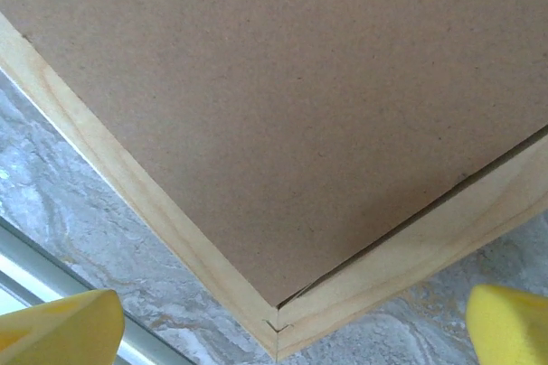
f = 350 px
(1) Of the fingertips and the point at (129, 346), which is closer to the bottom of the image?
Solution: the point at (129, 346)
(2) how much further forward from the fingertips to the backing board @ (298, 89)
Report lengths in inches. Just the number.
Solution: 0.8
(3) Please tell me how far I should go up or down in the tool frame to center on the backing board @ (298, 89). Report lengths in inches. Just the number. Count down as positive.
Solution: -2.0
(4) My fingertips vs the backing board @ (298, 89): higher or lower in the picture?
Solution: lower
